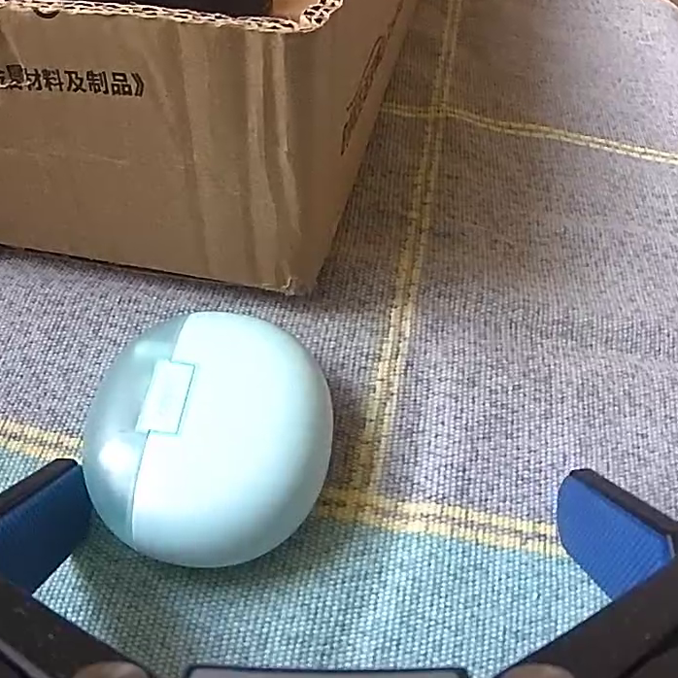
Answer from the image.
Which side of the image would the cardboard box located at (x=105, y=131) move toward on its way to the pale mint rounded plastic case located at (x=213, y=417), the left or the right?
right
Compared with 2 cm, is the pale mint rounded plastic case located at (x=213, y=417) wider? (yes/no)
yes
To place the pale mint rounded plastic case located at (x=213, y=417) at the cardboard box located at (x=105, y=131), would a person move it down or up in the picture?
up
